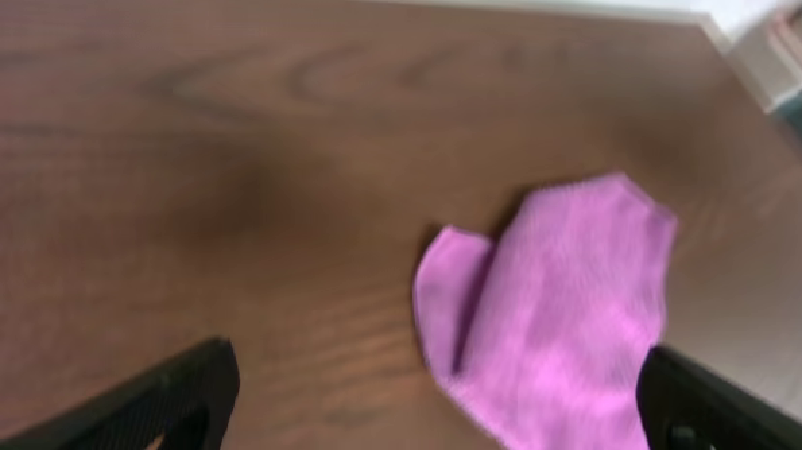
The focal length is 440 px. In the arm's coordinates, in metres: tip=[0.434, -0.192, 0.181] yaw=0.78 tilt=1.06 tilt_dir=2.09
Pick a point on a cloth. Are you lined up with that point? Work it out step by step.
Cloth: pixel (541, 307)
Going straight down, the gripper lands at: (286, 426)
Error right in the image ≈ 0.160 m
Error up in the image ≈ 0.082 m
Image right, in the arm's axes = (cos(yaw), sin(yaw)) = (cos(0.78), sin(0.78)) = (0.711, 0.703)
Image up, in the arm's axes = (-sin(yaw), cos(yaw)) = (-0.703, 0.711)
Move = error right × image right + error up × image up = 0.160 × (0.711, 0.703) + 0.082 × (-0.703, 0.711) = (0.056, 0.171) m
Target = tip + move = (0.434, -0.192) + (0.056, 0.171) = (0.490, -0.021) m
Distance to move = √(0.056² + 0.171²) = 0.180 m
Lined up (within 0.02 m)? 0.180 ≥ 0.02, so no
